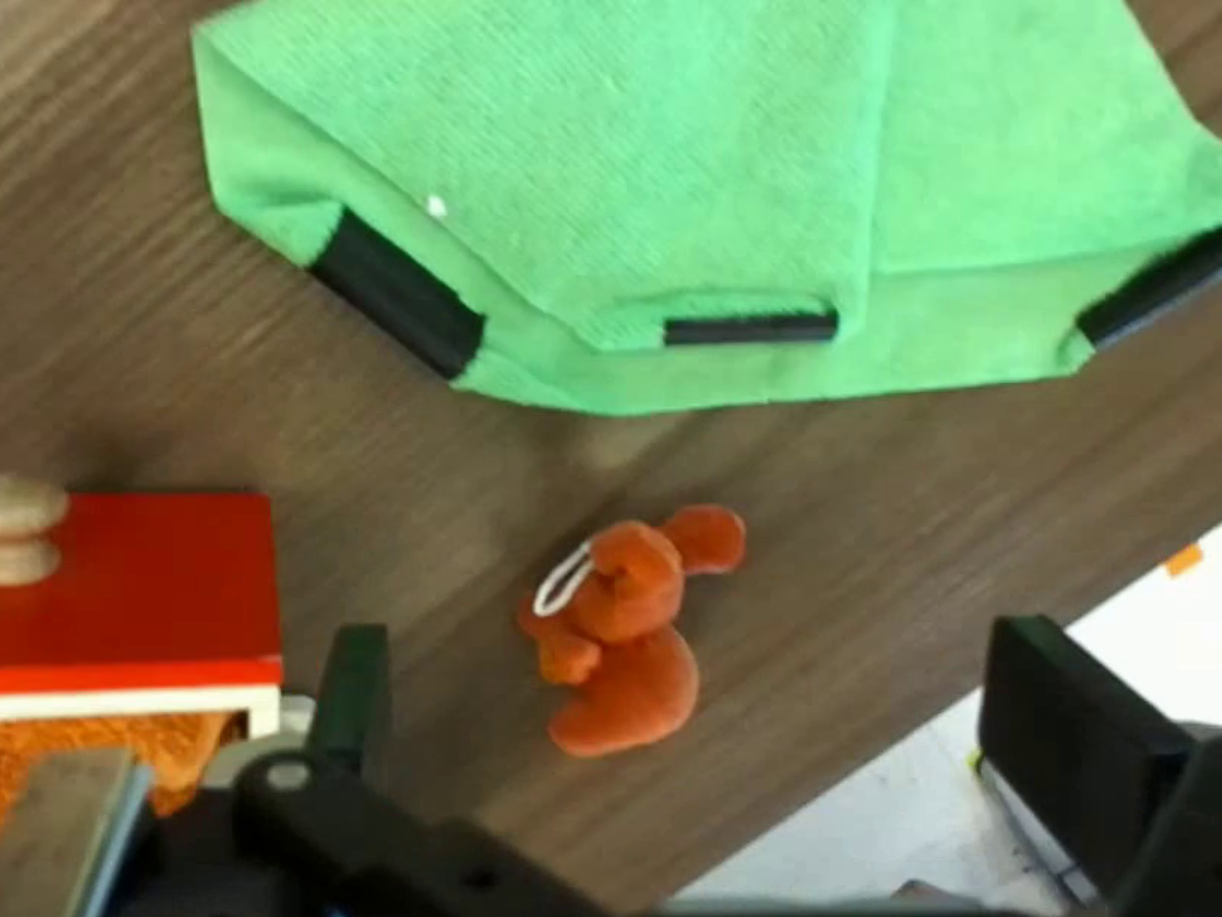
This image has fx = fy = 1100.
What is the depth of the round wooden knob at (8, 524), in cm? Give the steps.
Real size ≈ 2.4 cm
Opposite edges: (8, 474), (8, 585)
Size in pixels = 585 - 474 = 111 px
Distance = focal length · real size / size in pixels = 1100 · 2.4 / 111 = 23.8 cm
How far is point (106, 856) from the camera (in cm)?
10.0
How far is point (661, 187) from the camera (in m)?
0.268
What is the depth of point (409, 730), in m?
0.351
